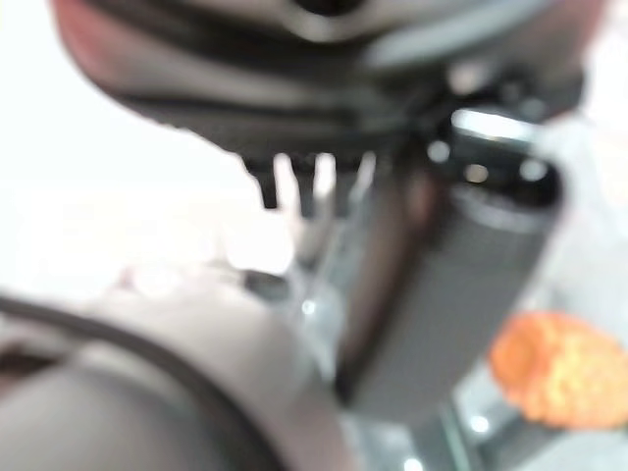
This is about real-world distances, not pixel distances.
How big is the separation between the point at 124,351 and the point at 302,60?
0.07 meters

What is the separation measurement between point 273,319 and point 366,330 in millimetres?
38

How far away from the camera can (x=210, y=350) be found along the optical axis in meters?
0.07

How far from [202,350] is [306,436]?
3.0cm

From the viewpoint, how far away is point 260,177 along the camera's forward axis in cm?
12.7

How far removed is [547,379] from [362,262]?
0.834 ft

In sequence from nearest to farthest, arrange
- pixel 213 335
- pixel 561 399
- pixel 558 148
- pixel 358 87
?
pixel 358 87, pixel 213 335, pixel 561 399, pixel 558 148

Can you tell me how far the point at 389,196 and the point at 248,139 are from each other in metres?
0.03

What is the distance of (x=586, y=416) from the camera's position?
233 mm

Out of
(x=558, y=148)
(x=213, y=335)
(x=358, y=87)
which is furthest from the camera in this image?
(x=558, y=148)

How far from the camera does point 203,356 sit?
6.4 cm

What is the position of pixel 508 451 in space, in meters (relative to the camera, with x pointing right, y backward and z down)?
(0.174, -0.285, 0.197)

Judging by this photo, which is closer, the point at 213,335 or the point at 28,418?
the point at 28,418

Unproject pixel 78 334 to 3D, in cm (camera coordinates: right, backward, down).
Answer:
(-5.5, -6.5, 1.9)

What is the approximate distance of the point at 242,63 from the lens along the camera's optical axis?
0.04 metres

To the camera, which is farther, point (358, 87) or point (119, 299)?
point (119, 299)

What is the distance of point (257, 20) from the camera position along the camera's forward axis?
3.8cm

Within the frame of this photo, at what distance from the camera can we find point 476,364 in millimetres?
69

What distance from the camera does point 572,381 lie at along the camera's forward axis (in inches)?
9.16

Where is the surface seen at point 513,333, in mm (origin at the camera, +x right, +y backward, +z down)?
(171, -274, 79)

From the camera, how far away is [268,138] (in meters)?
0.06
